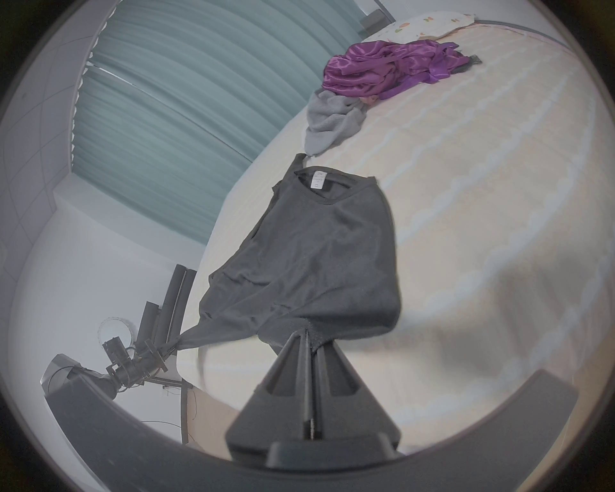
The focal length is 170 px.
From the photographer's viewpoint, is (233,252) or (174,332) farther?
(174,332)

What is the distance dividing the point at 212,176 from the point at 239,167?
339mm

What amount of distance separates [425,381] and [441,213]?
0.146m

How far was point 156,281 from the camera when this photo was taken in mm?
1834

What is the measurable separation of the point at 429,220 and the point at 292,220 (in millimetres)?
201

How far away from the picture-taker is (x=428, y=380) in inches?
3.38

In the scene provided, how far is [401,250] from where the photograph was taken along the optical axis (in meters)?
0.148

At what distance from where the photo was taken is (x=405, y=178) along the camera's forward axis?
0.175 metres

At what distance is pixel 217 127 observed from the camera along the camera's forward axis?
3.972ft

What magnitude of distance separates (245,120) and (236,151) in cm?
32.3

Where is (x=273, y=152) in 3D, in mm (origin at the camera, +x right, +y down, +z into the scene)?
(-180, -506, 812)

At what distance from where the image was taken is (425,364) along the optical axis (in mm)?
93

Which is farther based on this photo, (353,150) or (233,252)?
(233,252)

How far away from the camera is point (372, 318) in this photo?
131 mm

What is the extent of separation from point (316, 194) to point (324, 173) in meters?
0.037

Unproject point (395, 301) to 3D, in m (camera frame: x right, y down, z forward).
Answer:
(0.076, 0.047, 0.128)

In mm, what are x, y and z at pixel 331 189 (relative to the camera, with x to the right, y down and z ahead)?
(39, -89, 252)

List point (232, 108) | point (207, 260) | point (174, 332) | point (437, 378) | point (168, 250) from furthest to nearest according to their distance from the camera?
point (168, 250) → point (174, 332) → point (232, 108) → point (207, 260) → point (437, 378)

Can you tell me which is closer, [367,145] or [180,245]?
[367,145]

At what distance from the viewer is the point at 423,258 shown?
130 mm

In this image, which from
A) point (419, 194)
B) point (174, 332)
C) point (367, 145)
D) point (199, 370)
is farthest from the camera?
point (174, 332)

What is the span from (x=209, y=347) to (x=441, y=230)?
0.538 metres

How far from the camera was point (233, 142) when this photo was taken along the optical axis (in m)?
1.351
